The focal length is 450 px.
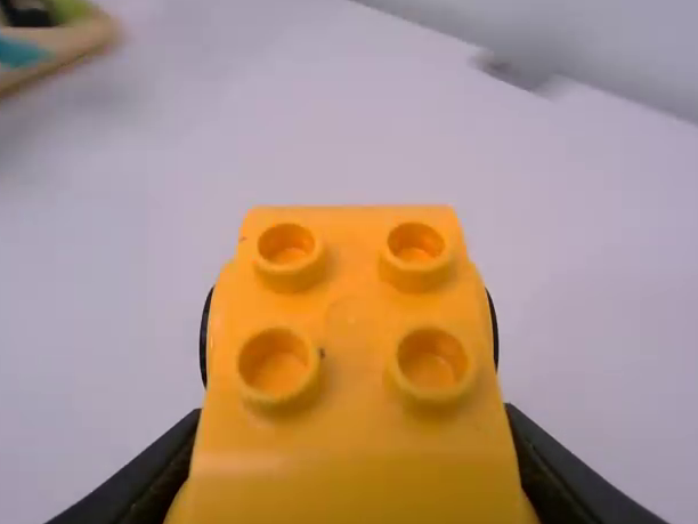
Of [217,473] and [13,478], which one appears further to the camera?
[13,478]

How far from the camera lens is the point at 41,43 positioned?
45.0 cm

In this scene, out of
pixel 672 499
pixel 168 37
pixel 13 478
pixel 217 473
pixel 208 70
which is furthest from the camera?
pixel 168 37

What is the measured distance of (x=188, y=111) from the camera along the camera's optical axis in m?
0.37

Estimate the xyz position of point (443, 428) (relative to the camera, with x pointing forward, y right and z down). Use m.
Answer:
(0.063, 0.013, 0.024)

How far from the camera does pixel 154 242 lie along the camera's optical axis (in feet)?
0.93

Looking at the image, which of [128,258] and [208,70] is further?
[208,70]

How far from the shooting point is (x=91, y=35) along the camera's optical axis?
482 mm

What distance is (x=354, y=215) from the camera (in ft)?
0.28

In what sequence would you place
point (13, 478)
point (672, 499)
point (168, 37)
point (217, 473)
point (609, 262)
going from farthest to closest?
point (168, 37)
point (609, 262)
point (13, 478)
point (672, 499)
point (217, 473)

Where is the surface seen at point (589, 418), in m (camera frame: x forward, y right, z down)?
(0.189, 0.103, 0.067)

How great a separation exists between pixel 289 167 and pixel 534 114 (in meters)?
0.18

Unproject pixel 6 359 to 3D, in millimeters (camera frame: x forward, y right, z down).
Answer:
(243, -188, 53)

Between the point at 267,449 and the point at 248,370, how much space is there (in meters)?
0.01

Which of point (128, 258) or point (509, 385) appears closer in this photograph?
point (509, 385)

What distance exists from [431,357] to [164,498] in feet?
0.15

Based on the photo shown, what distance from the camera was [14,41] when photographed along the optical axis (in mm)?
430

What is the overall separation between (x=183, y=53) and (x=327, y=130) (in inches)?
8.30

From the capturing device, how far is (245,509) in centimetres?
5.8

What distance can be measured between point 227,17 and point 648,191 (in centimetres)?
43.6

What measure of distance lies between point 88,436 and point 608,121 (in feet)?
1.21

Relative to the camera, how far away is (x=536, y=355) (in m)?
0.21

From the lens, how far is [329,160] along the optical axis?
315mm
